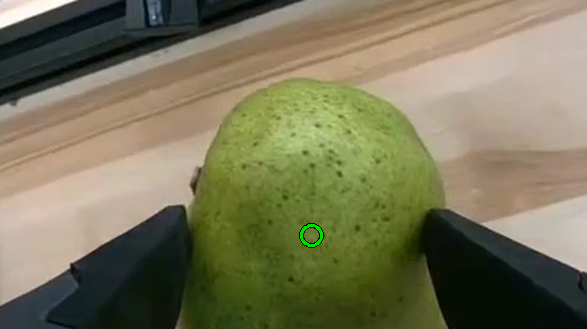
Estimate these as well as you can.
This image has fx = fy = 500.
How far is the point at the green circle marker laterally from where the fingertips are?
2 mm to the left.
